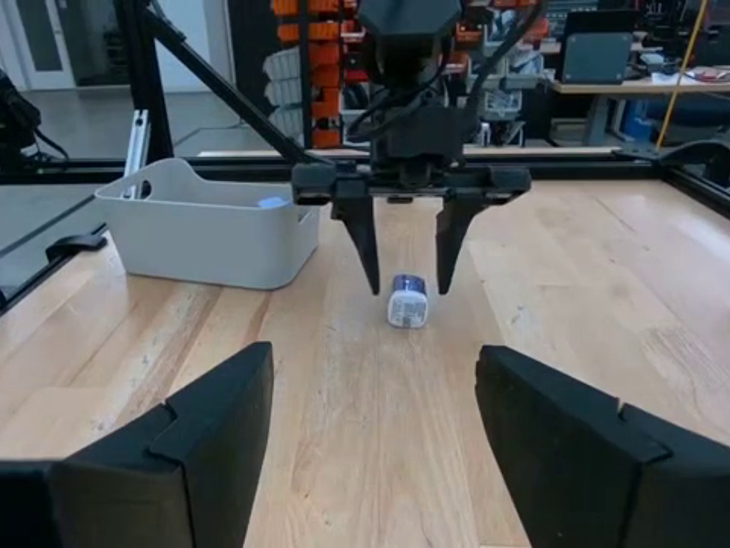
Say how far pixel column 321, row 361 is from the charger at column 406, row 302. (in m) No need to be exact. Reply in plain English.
Taking depth into account, pixel column 321, row 361 and the charger at column 406, row 302 are 0.08 metres apart.
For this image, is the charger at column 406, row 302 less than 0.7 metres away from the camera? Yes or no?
Yes
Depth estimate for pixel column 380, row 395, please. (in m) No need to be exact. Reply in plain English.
Pixel column 380, row 395 lies at roughly 0.33 metres from the camera.
